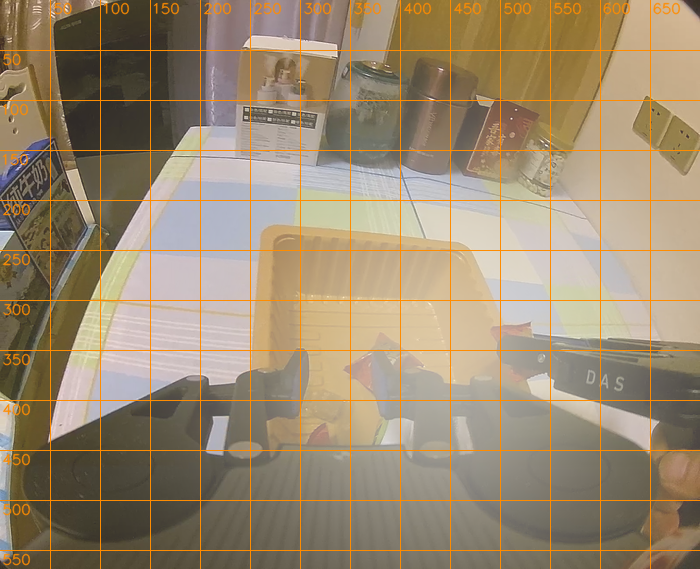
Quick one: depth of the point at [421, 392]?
8.7 centimeters
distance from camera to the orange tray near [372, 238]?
30.5 centimeters
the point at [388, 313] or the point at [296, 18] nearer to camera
The point at [388, 313]
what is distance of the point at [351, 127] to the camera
47.8 centimeters
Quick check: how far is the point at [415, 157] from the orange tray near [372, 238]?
30.1 centimeters
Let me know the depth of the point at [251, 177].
45.1 centimeters
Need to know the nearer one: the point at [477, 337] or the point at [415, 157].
The point at [477, 337]
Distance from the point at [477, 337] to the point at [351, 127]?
36.8 centimeters
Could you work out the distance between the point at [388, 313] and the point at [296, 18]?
125.4 centimeters
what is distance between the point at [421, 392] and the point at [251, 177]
43.4 centimeters
